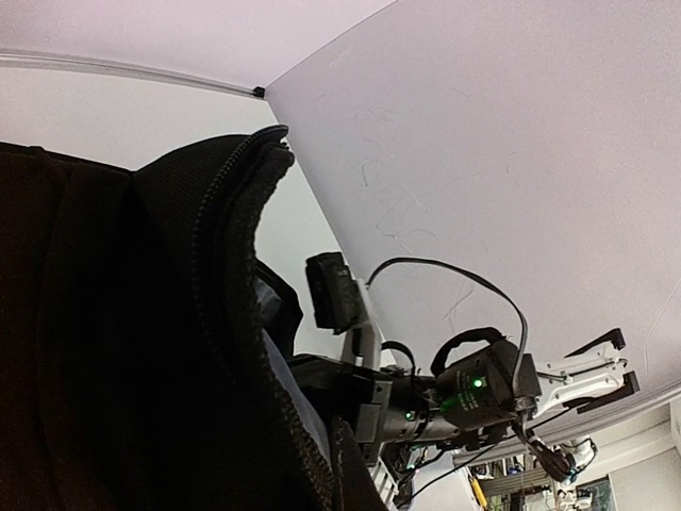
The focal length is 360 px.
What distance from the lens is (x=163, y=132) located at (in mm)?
465

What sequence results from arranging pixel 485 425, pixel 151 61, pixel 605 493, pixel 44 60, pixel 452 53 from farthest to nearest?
pixel 605 493
pixel 452 53
pixel 151 61
pixel 44 60
pixel 485 425

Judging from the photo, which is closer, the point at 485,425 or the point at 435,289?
the point at 485,425

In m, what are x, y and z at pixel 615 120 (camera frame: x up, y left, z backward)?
(0.247, -0.548, -0.520)

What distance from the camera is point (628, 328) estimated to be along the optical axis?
1.915ft

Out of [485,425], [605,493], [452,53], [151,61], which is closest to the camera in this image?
[485,425]

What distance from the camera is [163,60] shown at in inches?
19.85

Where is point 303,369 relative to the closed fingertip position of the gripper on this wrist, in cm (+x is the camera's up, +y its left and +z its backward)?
(-2.5, 1.8, -12.8)

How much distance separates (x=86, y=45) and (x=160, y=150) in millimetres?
198

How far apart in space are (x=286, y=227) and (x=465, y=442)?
0.463m

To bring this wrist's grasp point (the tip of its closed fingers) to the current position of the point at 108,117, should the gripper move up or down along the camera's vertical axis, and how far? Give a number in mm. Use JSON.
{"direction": "up", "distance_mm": 220}

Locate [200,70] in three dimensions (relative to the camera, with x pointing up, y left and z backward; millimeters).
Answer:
(335, 246, -597)

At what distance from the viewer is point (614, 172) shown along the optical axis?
1.789 ft

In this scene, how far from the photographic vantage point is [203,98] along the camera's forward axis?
0.579 metres

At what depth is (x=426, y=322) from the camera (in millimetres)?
766

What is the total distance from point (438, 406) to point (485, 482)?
10.592ft

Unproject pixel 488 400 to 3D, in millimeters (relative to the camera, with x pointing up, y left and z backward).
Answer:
(-115, -119, -241)

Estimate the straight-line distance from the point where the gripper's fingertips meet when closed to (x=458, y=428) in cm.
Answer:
22.0

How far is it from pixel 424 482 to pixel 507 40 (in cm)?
91.7

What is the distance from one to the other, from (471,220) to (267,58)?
533 millimetres

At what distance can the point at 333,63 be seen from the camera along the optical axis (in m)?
0.725

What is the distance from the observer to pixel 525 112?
59.7cm

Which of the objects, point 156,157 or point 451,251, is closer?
point 156,157

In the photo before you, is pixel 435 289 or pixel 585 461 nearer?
pixel 435 289

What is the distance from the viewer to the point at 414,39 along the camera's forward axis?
2.125 ft

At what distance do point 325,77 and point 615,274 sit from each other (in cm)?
74.9

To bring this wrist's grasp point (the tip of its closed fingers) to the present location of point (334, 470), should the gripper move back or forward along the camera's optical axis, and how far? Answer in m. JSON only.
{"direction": "back", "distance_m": 0.023}
